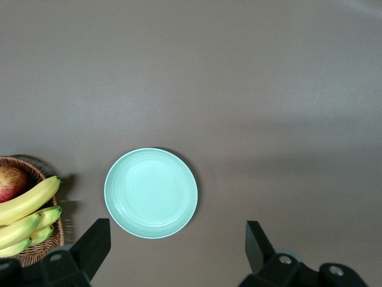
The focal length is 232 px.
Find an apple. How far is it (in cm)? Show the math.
Position in the image: (10, 183)
Opposite edges: (13, 166), (13, 197)
Size in pixels = 197 - 166 = 31 px
Physical size ≈ 6.3 cm
Distance = focal length · physical size / size in pixels = 232 · 6.3 / 31 = 47.1 cm
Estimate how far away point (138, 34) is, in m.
0.469
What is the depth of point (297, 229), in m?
0.510
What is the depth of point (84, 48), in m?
0.475
